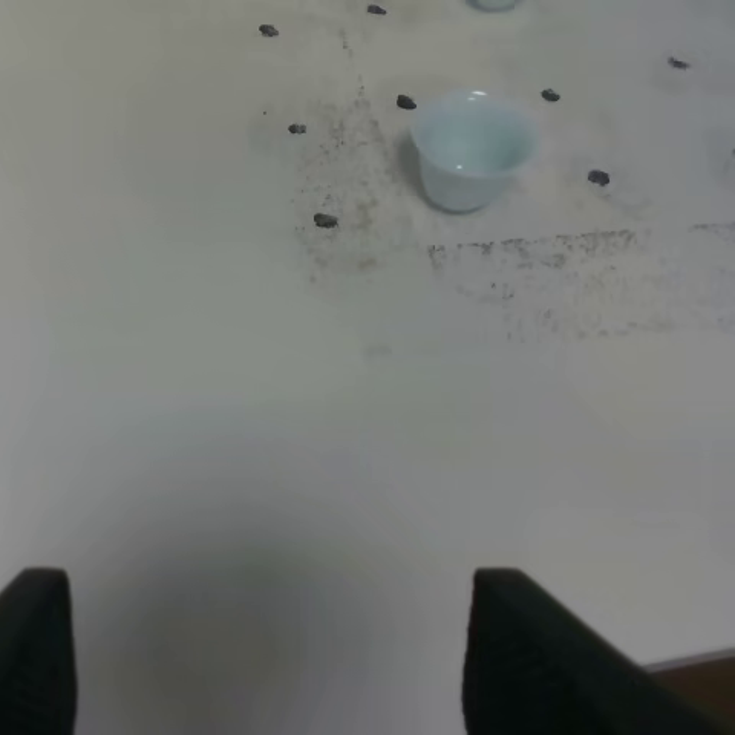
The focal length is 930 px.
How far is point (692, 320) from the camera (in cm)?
41.7
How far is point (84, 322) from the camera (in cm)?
40.5
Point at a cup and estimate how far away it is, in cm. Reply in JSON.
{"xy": [475, 138], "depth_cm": 44.3}
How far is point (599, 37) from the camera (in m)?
0.53
